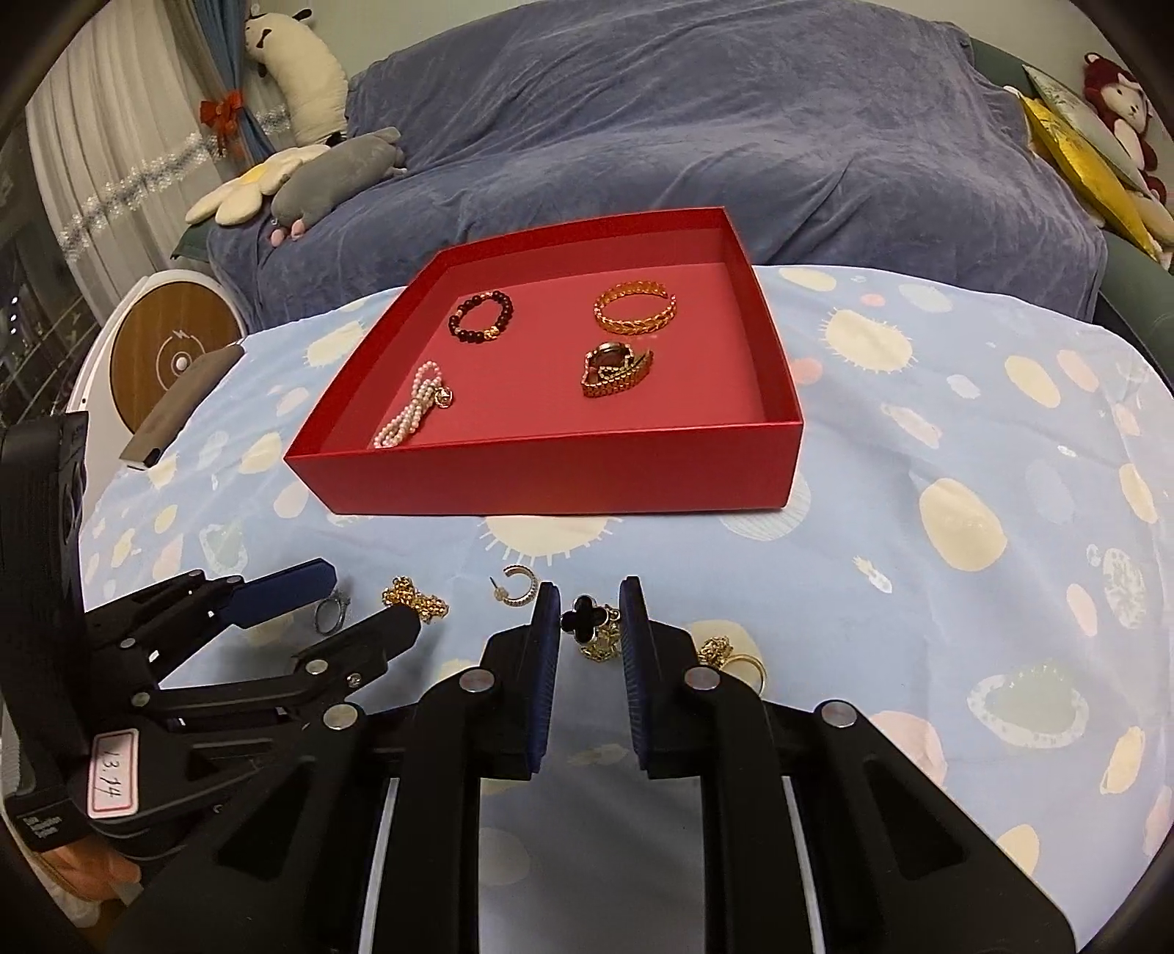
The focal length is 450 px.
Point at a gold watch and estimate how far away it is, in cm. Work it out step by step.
Location: (615, 369)
Edges: (584, 366), (644, 377)
Size in pixels = sqrt((644 - 584)**2 + (377 - 366)**2) = 61 px
Real size ~ 3.4 cm
Depth = focal length * real size / size in pixels = 450 * 3.4 / 61 = 25.1 cm
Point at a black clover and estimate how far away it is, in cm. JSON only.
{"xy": [588, 615], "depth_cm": 12.7}
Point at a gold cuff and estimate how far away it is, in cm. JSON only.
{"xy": [635, 309], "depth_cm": 29.8}
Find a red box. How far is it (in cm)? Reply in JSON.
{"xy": [558, 478], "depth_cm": 17.8}
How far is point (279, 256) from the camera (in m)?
0.889
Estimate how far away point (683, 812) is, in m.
0.116
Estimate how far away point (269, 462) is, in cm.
27.8
